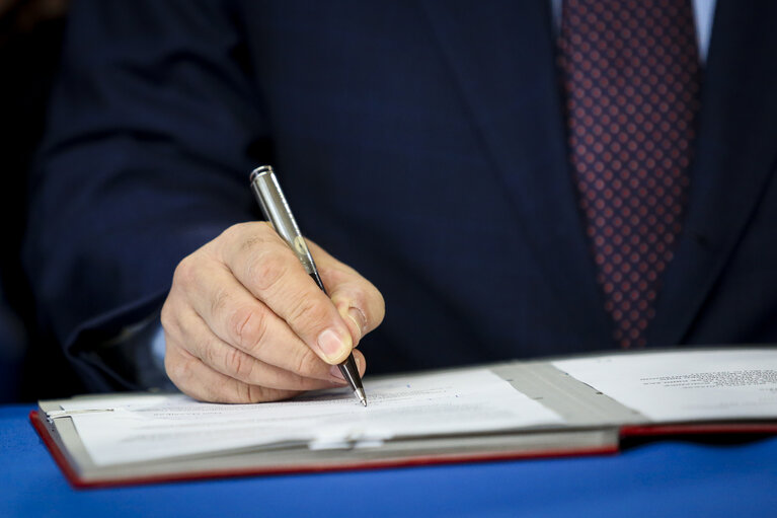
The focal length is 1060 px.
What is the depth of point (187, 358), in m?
0.500
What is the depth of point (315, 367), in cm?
46.2
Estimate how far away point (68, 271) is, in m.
0.637
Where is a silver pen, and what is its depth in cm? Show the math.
Position in the image: (299, 248)
Opposite edges: (258, 167), (366, 404)
Span in pixels = √((366 − 258)² + (404 − 167)²) = 260 px
Actual span ≈ 12.0 cm
Distance = focal length × actual span ÷ span in pixels = 1060 × 12.0 ÷ 260 = 48.9 cm
